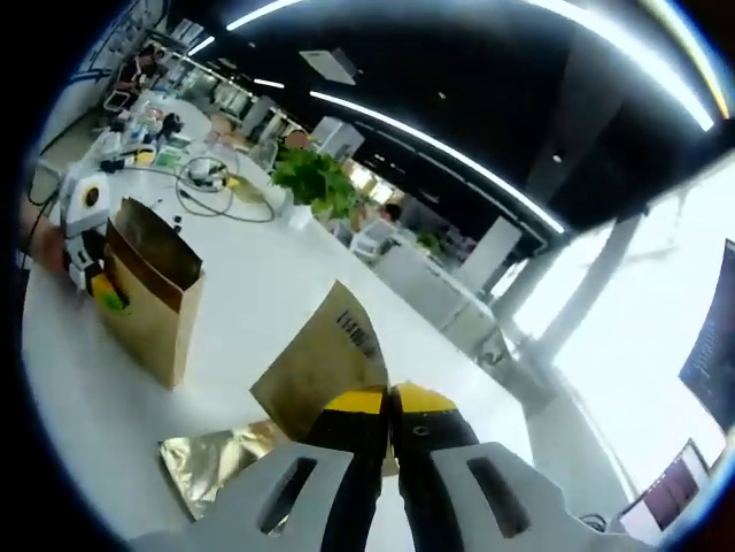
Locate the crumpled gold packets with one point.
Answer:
(218, 458)

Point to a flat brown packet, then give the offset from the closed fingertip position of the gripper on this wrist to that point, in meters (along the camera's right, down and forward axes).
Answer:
[327,362], offset (-0.044, -0.007, 0.001)

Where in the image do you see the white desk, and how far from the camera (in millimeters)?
[247,293], 419 millimeters

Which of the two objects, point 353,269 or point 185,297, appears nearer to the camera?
point 185,297

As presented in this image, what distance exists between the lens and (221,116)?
3.484ft

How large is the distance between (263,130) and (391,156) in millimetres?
3302

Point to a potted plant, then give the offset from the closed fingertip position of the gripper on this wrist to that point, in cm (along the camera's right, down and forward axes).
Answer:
(311, 182), offset (-27.6, -38.5, 66.2)

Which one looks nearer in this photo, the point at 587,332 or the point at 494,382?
the point at 494,382

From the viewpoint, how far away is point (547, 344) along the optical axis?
82.58 inches

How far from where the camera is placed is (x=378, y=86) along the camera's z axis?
123.87 inches

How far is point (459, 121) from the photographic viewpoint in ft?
9.650

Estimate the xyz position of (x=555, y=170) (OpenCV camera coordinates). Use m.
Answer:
(2.260, -1.407, 2.479)

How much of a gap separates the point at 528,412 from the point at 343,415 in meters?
1.707

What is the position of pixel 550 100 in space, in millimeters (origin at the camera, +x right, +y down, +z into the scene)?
(1595, -1704, 1498)

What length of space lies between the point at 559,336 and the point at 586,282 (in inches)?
31.77

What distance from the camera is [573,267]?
2.825 metres

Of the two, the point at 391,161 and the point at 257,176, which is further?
the point at 391,161

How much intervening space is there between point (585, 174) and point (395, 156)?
13.452ft

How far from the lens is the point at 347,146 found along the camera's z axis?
5141 millimetres

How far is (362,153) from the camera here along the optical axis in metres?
5.167

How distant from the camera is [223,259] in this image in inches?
17.30
